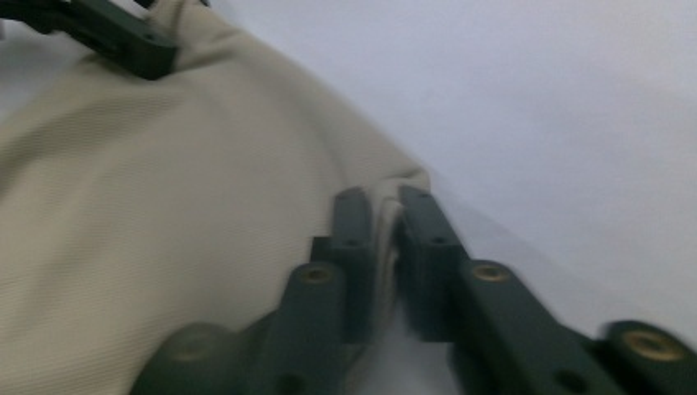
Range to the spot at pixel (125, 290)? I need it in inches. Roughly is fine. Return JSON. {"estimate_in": 4}
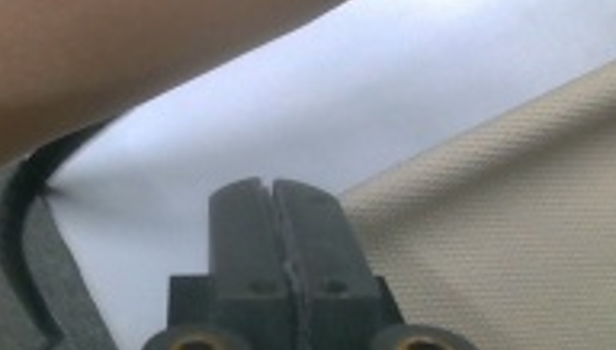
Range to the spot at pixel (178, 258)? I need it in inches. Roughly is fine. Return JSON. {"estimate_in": 8}
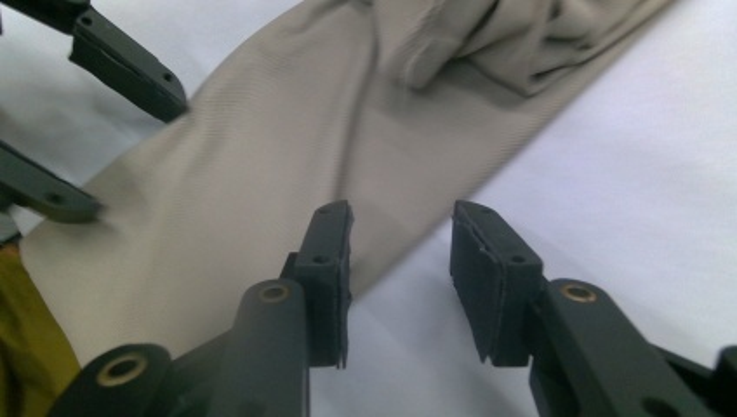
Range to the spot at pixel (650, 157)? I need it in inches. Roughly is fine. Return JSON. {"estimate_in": 5}
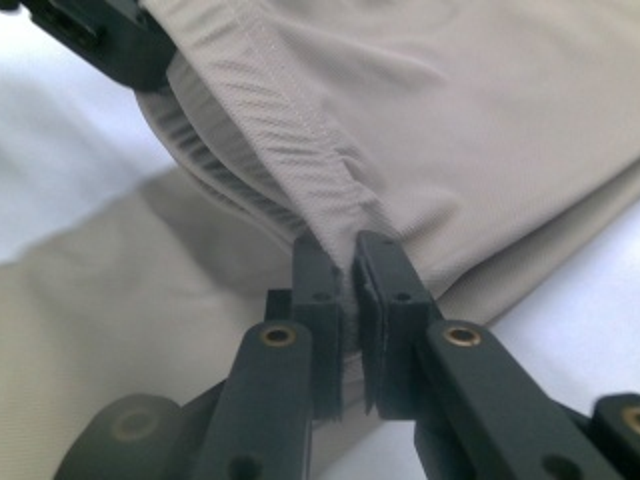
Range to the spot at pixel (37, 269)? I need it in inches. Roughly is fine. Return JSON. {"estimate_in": 6}
